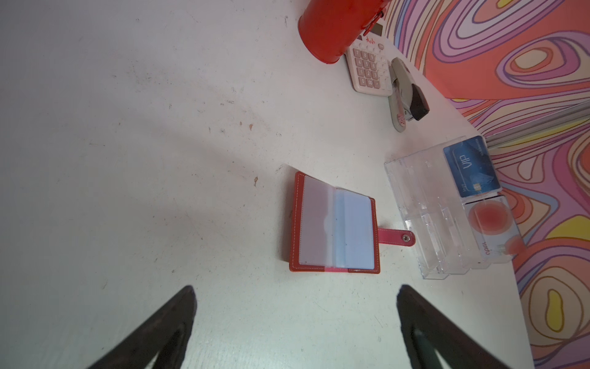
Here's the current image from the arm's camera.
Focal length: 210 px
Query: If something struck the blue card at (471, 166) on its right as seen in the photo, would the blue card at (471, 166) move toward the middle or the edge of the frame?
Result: the middle
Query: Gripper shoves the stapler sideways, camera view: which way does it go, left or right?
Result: right
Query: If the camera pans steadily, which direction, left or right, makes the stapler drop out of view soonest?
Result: left
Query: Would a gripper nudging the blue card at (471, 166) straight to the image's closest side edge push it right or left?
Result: right
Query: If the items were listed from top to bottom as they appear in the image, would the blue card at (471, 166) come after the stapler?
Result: yes
